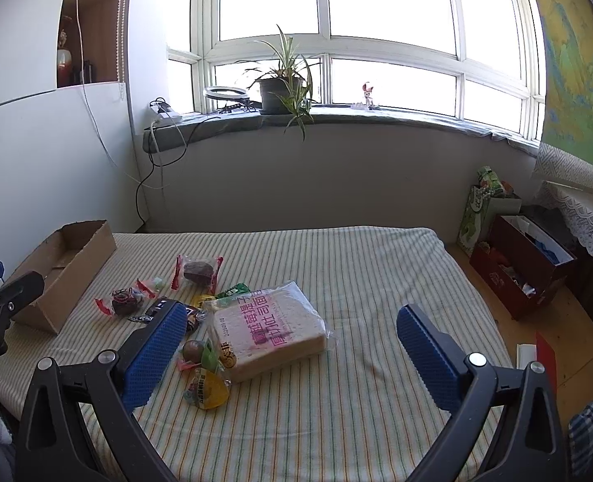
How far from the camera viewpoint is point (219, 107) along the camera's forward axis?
4.395 ft

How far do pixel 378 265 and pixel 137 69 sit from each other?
962 millimetres

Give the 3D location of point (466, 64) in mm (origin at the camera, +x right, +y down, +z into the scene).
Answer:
(1101, -1105, 1046)

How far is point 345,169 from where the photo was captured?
2.374 feet

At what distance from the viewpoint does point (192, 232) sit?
81.9 centimetres

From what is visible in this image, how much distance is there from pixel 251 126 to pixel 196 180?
24.2cm

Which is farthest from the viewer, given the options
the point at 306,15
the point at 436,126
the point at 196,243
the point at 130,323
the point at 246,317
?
the point at 306,15

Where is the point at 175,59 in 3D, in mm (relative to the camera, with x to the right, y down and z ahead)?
(-595, -897, 913)

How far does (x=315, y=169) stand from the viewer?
725mm

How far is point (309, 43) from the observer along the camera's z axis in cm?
109.9

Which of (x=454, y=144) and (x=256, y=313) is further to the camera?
(x=454, y=144)

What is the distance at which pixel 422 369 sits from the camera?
0.077 meters

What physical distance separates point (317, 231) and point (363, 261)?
4.47 inches

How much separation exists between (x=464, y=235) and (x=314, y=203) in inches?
23.31

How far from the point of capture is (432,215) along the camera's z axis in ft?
2.621

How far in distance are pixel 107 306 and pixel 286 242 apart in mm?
314

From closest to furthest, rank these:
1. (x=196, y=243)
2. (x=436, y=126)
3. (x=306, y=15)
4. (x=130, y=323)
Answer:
(x=130, y=323), (x=196, y=243), (x=436, y=126), (x=306, y=15)

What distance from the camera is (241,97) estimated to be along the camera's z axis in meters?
1.066

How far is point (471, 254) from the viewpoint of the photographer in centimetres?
76.3

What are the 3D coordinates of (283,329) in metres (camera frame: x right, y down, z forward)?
(-0.012, 0.086, 0.236)

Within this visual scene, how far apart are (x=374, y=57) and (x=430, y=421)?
1.575 meters

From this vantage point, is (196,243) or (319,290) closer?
(319,290)

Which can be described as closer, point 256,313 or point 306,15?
point 256,313
